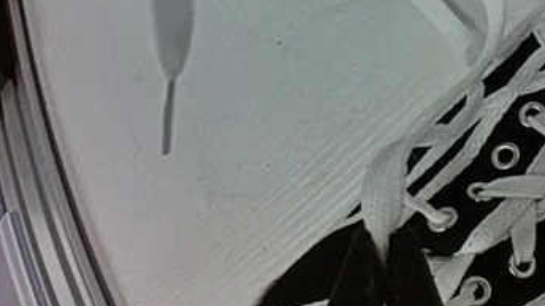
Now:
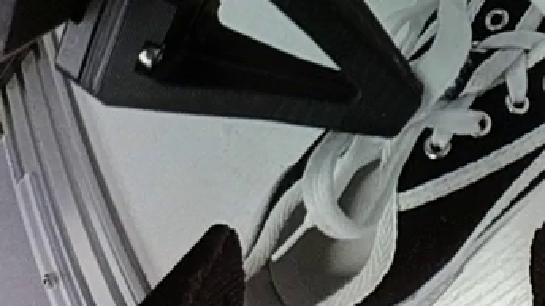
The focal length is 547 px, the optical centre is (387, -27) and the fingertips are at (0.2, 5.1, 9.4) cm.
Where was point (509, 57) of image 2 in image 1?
[516, 210]
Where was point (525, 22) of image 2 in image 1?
[538, 164]
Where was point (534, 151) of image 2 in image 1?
out of view
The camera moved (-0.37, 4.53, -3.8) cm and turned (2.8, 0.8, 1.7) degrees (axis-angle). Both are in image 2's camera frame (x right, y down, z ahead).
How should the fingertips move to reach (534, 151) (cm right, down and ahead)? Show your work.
In image 1: out of view, so can't triangulate
Estimated depth: about 16.3 cm
Right of the camera: about 4.7 cm
Down from the camera: about 5.7 cm
From the fingertips = (right, down, depth) - fingertips = (4.7, 5.7, 16.3) - (0.2, 5.1, 9.4) = (4.5, 0.6, 6.9) cm
Would the fingertips close on that exact spot? no
